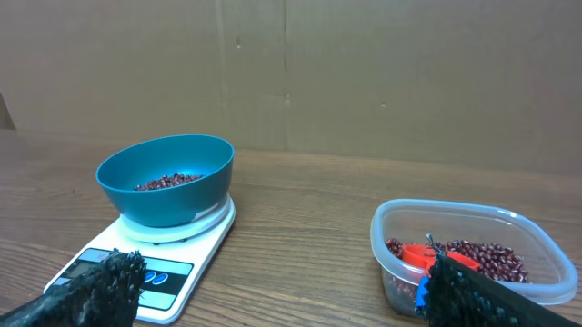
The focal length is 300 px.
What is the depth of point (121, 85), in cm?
69.4
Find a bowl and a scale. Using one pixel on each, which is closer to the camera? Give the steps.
Bowl: pixel (191, 153), depth ≈ 45.5 cm
Scale: pixel (178, 248), depth ≈ 34.1 cm
Compare the depths: 34.1 < 45.5
Answer: scale
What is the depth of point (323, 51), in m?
0.553
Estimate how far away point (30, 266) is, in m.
0.351
